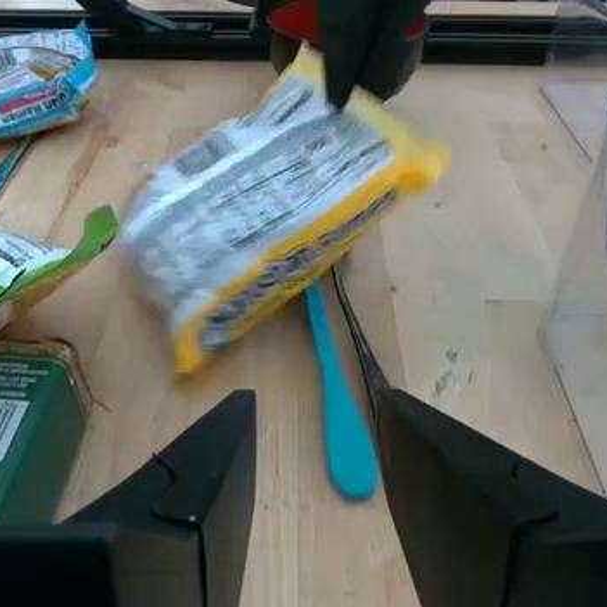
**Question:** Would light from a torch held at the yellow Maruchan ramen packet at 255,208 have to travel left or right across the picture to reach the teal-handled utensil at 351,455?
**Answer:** right

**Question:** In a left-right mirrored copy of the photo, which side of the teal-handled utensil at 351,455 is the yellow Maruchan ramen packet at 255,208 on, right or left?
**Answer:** right

